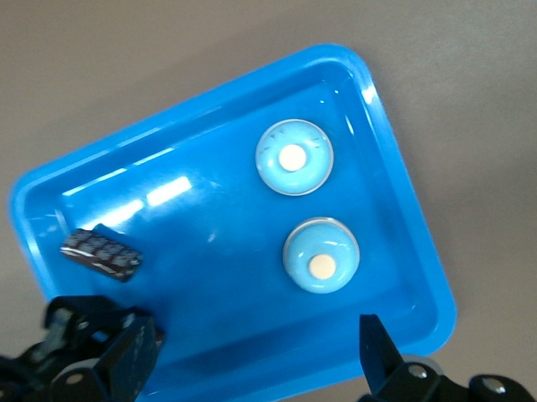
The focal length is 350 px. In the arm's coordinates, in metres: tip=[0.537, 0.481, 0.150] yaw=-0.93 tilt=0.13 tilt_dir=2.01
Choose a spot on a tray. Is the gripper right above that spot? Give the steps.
Tray: at (253, 339)
Going straight down, the gripper lands at: (285, 255)
Error right in the image ≈ -0.034 m
Error up in the image ≈ -0.089 m
Image right, in the arm's axes = (cos(yaw), sin(yaw)) = (cos(-0.93), sin(-0.93)) = (0.598, -0.802)
Image up, in the arm's axes = (-sin(yaw), cos(yaw)) = (0.802, 0.598)
Move = error right × image right + error up × image up = -0.034 × (0.598, -0.802) + (-0.089) × (0.802, 0.598) = (-0.092, -0.026) m
Goal = tip + move = (0.537, 0.481) + (-0.092, -0.026) = (0.445, 0.455) m
Distance to move = √((-0.092)² + (-0.026)²) = 0.096 m
Lined up (within 0.02 m)? 0.096 ≥ 0.02, so no
